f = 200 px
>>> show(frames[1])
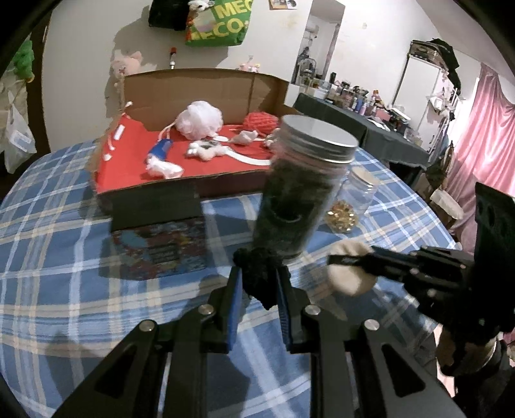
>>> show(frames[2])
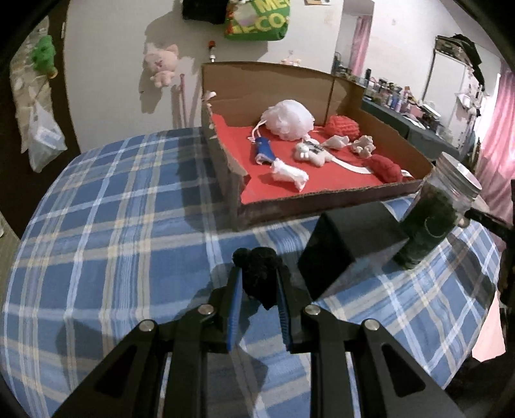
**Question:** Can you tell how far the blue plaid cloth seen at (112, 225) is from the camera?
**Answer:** 17.4 centimetres.

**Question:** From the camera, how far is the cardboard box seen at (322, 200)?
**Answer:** 19.1 centimetres.

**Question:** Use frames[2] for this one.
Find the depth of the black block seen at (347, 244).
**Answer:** 10.7 centimetres.

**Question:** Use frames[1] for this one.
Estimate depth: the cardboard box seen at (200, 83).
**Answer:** 32.1 centimetres.

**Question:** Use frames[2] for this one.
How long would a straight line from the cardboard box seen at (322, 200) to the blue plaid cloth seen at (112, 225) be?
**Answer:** 22.6 centimetres.

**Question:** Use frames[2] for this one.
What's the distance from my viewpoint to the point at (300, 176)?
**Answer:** 22.5 centimetres.

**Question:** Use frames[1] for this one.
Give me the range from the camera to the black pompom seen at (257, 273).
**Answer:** 11.8 centimetres.

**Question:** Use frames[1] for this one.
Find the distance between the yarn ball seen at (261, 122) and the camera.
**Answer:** 37.8 centimetres.

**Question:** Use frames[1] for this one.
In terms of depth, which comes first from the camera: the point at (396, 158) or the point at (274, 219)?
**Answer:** The point at (274, 219).

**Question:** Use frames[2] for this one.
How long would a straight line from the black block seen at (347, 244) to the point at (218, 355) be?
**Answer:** 11.2 centimetres.

